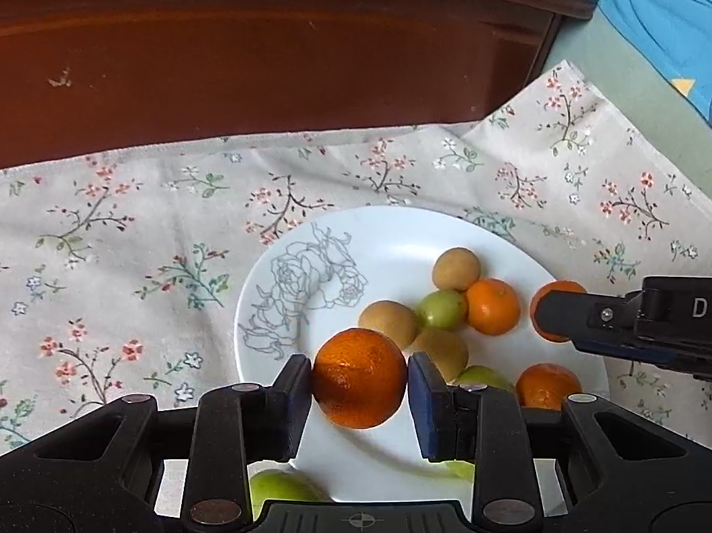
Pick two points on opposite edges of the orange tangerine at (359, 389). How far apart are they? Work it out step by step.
Real size ≈ 3.0 cm
Edge pixels: (359, 328), (359, 428)
Size in the image = 428 − 328 = 100 px
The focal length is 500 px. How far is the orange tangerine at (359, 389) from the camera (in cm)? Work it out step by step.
Distance = focal length × real size / size in the image = 500 × 3.0 / 100 = 15.0 cm
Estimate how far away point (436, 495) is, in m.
0.195
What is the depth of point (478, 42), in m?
0.365
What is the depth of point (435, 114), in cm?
40.5
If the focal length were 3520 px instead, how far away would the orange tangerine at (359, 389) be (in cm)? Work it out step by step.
Distance = focal length × real size / size in the image = 3520 × 3.0 / 100 = 105.6 cm
